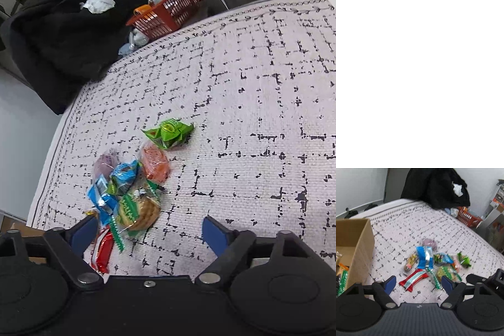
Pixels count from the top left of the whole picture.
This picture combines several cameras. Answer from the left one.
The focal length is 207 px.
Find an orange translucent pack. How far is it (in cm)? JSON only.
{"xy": [155, 164], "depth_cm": 23.5}
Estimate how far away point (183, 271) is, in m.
0.17
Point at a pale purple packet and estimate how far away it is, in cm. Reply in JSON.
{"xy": [106, 164], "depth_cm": 30.1}
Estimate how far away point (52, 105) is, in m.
0.58
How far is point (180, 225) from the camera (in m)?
0.20
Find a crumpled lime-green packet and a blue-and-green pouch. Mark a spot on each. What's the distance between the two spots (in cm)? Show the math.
Crumpled lime-green packet: pixel (169, 132), depth ≈ 22.5 cm
Blue-and-green pouch: pixel (123, 176), depth ≈ 24.8 cm
Gap across the image ≈ 7.2 cm
Depth gap = 24.8 - 22.5 = 2.3 cm
Straight-line distance = √(gap across the image² + depth gap²) = √(7.2² + 2.3²) = 7.6 cm
